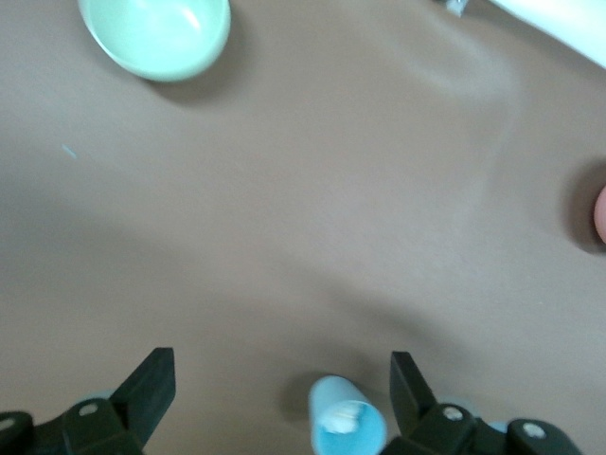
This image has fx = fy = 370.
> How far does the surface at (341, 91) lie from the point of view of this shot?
43.7 cm
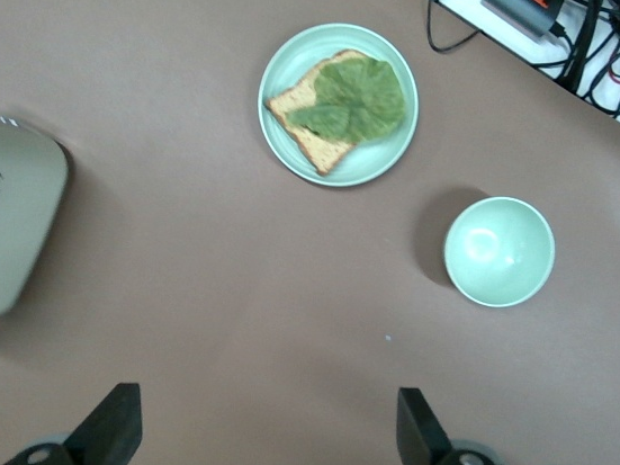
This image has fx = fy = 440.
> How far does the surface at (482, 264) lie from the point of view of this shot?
58.0 cm
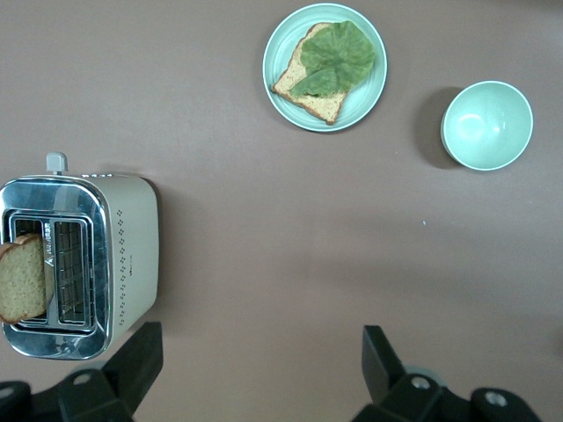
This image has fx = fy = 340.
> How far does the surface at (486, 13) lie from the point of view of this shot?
54.8 cm
